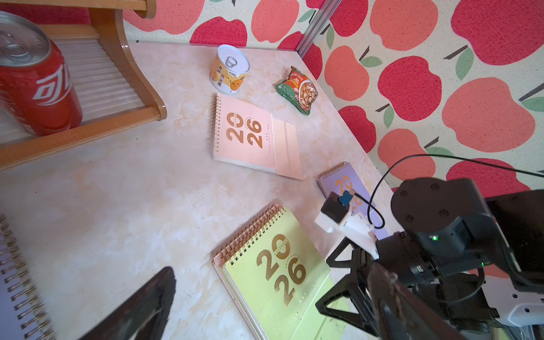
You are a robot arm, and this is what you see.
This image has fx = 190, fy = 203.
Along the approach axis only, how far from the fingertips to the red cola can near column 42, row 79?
12.9 cm ahead.
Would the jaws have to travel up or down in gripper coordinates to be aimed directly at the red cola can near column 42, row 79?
Go up.
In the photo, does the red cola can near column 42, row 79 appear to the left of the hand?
yes
